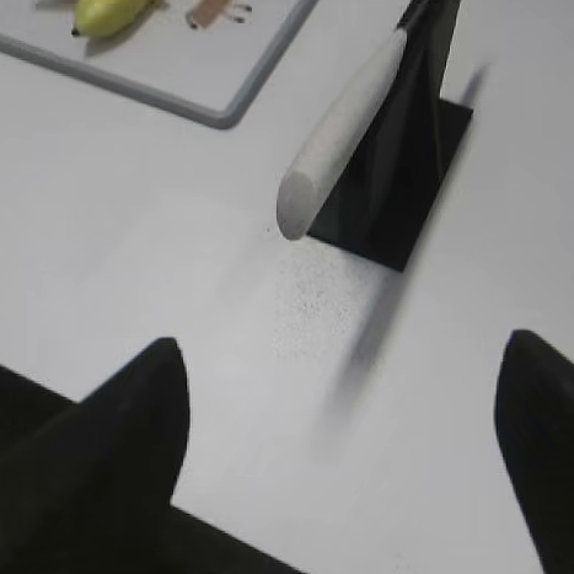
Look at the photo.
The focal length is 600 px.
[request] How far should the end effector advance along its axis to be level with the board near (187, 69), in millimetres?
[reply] 407 millimeters
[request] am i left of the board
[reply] no
